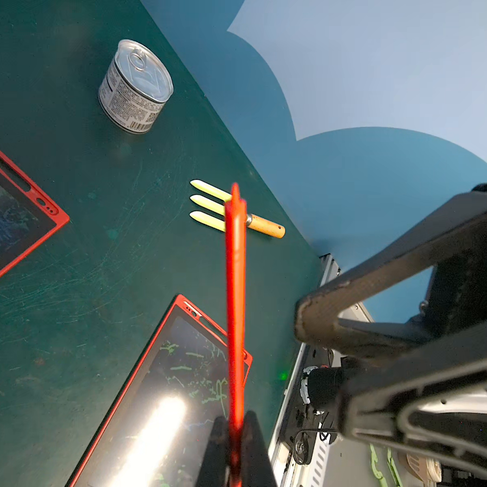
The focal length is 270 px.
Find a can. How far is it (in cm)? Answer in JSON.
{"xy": [136, 88], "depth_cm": 31.2}
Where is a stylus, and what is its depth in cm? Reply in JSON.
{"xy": [236, 335], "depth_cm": 6.6}
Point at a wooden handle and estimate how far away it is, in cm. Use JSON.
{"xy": [263, 225], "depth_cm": 47.5}
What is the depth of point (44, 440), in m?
0.220
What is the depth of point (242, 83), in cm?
49.3
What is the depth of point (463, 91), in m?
0.401
